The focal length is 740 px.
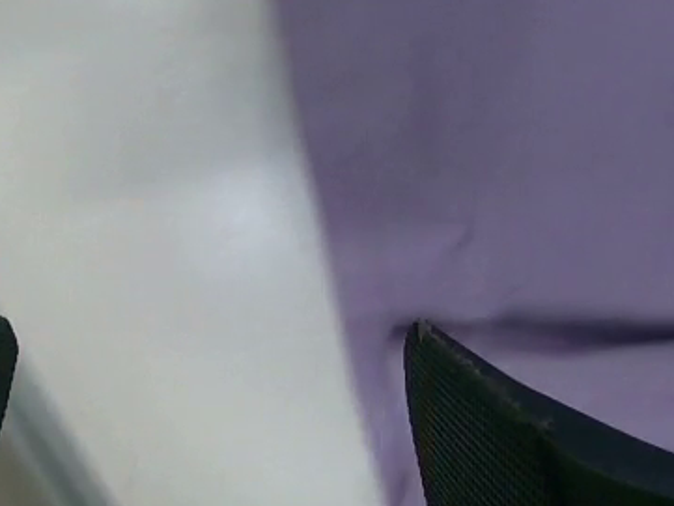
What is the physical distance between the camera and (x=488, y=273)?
281 mm

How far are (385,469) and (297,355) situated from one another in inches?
3.01

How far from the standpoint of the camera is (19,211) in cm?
26.3

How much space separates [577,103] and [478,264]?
0.216 ft

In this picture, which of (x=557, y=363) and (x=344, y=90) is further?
(x=557, y=363)

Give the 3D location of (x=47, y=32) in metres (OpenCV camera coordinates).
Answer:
(-0.094, -0.072, 0.228)

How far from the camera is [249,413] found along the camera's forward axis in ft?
1.04

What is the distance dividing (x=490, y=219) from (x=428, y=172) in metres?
0.03

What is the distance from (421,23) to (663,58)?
7.5cm

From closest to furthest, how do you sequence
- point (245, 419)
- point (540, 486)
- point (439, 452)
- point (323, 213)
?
point (540, 486) < point (439, 452) < point (323, 213) < point (245, 419)

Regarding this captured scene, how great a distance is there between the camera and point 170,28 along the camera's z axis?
0.23 metres

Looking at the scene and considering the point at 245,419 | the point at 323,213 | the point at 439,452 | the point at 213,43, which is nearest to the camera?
the point at 439,452

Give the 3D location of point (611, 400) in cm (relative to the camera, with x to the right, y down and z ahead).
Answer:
(11.0, 6.0, 31.5)

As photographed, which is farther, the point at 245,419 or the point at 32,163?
the point at 245,419

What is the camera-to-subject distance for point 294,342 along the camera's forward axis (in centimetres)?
29.8

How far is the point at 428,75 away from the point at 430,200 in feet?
0.15

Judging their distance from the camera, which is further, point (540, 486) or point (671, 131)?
point (671, 131)

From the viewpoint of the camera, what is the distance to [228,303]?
11.29 inches

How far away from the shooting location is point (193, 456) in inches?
13.10

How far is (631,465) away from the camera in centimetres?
8.3

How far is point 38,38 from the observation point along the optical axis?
229mm

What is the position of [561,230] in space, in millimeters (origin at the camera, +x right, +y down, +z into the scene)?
(78, -8, 271)
